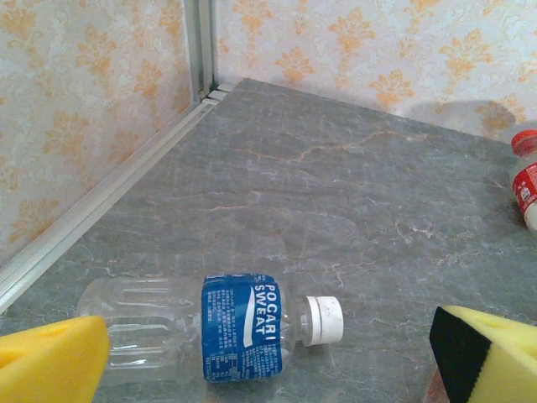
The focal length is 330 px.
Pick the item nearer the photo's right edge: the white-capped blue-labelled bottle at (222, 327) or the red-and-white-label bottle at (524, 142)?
the red-and-white-label bottle
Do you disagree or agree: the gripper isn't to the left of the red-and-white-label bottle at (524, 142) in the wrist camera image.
disagree
